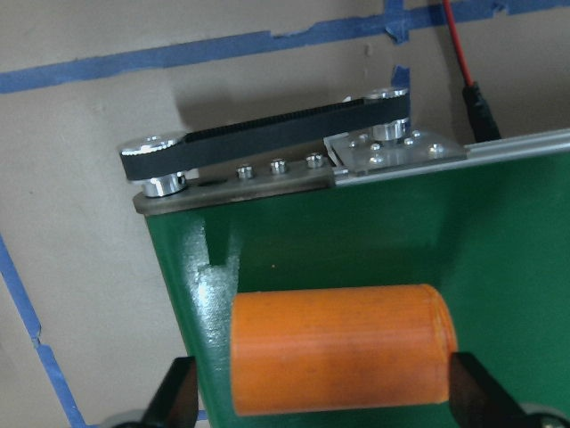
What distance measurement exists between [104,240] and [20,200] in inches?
1.96

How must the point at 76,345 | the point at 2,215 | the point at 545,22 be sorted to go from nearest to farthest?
the point at 545,22
the point at 2,215
the point at 76,345

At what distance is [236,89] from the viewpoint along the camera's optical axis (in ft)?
0.70

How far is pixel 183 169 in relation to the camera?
15.8cm

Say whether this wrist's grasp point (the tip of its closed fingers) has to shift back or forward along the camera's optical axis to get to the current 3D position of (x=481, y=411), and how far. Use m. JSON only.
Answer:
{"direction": "back", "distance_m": 0.041}

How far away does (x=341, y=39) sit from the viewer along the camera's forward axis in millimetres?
207

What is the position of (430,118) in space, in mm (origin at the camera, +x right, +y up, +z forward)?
(78, 53, 224)

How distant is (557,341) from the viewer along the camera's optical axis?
19.1 centimetres

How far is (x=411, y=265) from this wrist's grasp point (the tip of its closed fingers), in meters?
0.06

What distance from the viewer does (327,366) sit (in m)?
0.15

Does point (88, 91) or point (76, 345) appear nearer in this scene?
point (88, 91)

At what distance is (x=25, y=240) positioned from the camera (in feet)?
0.79

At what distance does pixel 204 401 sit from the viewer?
0.20 m

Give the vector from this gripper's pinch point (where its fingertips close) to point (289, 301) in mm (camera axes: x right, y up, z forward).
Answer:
(-11, 24, 2)

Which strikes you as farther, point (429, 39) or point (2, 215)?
point (2, 215)

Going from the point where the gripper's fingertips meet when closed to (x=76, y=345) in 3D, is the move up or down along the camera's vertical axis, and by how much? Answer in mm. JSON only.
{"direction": "down", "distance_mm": 27}

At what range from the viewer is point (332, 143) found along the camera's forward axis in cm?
19.9

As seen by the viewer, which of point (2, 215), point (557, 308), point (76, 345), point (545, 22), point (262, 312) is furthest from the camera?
point (76, 345)

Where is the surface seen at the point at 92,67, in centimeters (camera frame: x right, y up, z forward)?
(-9.8, 7.4, 20.6)

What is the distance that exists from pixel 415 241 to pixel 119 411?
247 mm

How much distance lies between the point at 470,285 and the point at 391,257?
3.9cm

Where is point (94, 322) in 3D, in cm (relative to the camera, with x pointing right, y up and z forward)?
(-12.3, -6.8, 26.3)

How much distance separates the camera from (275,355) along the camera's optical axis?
0.15 metres

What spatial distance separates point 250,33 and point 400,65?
0.08m

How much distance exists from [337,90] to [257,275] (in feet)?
0.35

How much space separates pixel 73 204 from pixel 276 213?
137mm

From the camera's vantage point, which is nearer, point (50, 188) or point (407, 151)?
point (407, 151)
